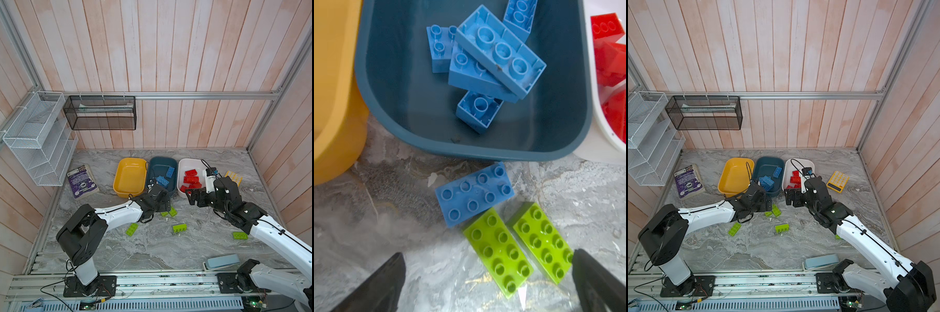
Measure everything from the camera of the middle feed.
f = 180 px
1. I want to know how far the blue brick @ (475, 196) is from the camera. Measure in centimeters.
14.9 centimeters.
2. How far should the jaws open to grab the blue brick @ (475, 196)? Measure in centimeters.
3.1 centimeters.
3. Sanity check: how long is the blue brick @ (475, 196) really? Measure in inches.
2.5 inches.
